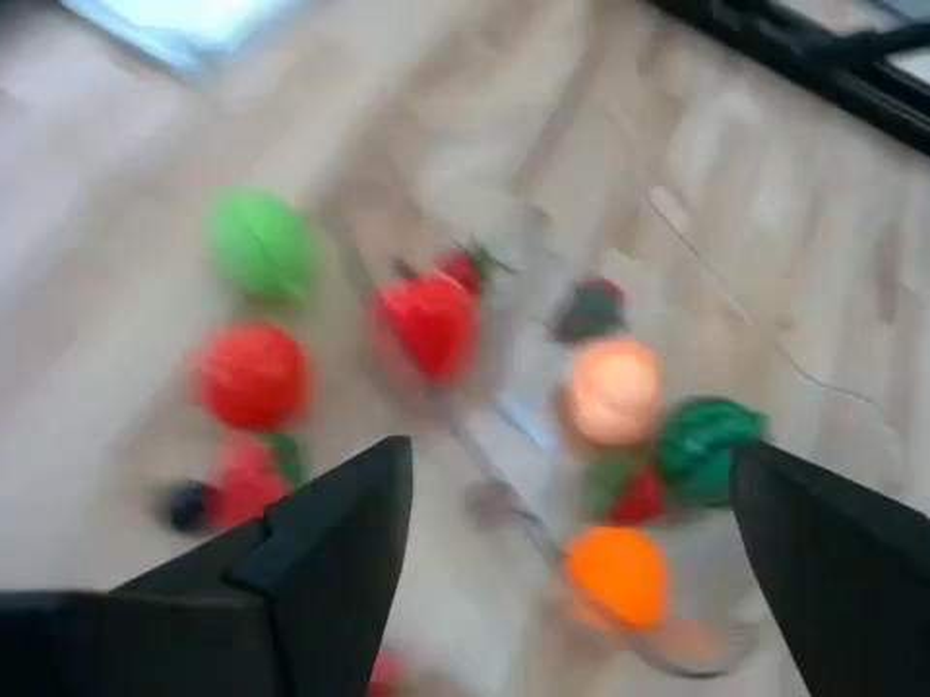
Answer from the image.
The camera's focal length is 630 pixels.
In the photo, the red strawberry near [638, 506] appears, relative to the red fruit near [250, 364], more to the right.
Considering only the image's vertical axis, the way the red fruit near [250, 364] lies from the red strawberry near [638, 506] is up.
